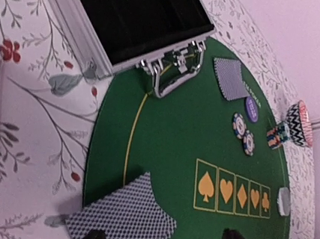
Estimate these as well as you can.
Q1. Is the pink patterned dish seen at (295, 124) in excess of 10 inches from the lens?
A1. yes

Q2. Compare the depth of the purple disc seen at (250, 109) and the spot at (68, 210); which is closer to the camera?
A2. The closer one is the spot at (68, 210).

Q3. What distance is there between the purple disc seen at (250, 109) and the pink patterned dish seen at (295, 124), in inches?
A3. My estimate is 6.7 inches.

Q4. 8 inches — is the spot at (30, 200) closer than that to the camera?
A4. yes

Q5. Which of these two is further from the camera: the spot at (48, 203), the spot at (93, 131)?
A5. The spot at (93, 131), by depth.

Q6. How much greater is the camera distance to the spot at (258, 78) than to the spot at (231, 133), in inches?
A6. The gap is 5.9 inches.

